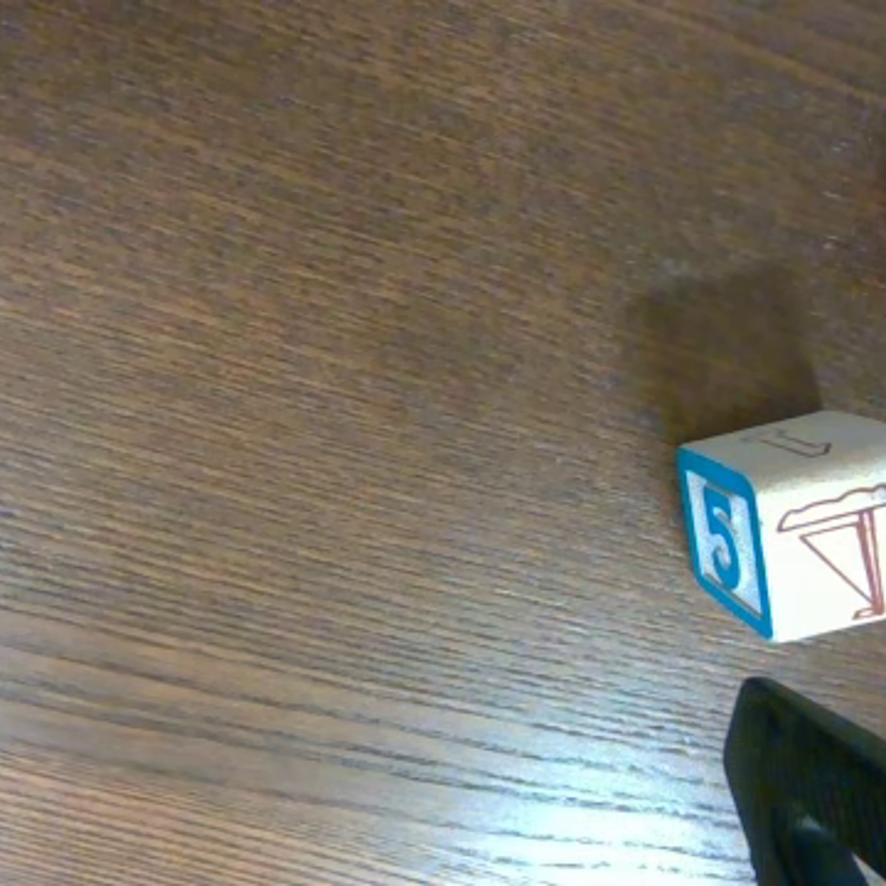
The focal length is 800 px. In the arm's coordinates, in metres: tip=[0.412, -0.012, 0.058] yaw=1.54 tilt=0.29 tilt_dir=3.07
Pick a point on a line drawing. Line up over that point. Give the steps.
Line drawing: at (835, 515)
Spot straight below the gripper: (333, 556)
Offset right in the picture ≈ 0.081 m
Offset up in the picture ≈ 0.018 m
Picture right, in the arm's axes = (cos(yaw), sin(yaw)) = (cos(1.54), sin(1.54)) = (0.031, 1.000)
Picture up, in the arm's axes = (-sin(yaw), cos(yaw)) = (-1.000, 0.031)
Move = offset right · picture right + offset up · picture up = 0.081 · (0.031, 1.000) + 0.018 · (-1.000, 0.031) = (-0.015, 0.082) m
Goal = tip + move = (0.412, -0.012) + (-0.015, 0.082) = (0.397, 0.070) m
Length of the move = √((-0.015)² + 0.082²) = 0.083 m
Already lined up (within 0.02 m)? 0.083 ≥ 0.02, so no
